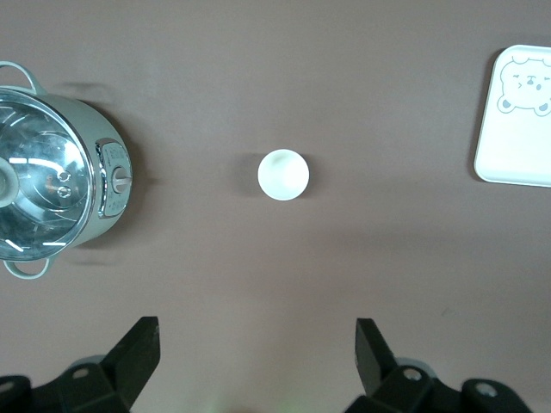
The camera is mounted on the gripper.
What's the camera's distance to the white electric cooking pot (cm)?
52.7 centimetres

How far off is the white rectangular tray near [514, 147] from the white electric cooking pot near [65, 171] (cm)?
74.4 centimetres

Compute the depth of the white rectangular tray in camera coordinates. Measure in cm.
56.5 centimetres

